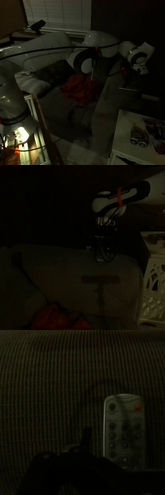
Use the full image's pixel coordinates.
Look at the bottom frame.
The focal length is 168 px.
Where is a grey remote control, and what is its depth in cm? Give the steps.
Position in the image: (124, 421)
Endpoints: (102, 431), (145, 431)
Size in the image = 145 - 102 = 43 px
Actual size ≈ 4.8 cm
Depth = focal length · actual size / size in the image = 168 · 4.8 / 43 = 18.8 cm
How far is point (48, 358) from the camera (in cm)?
22.1
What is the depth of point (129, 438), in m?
0.190
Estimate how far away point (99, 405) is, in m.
0.204
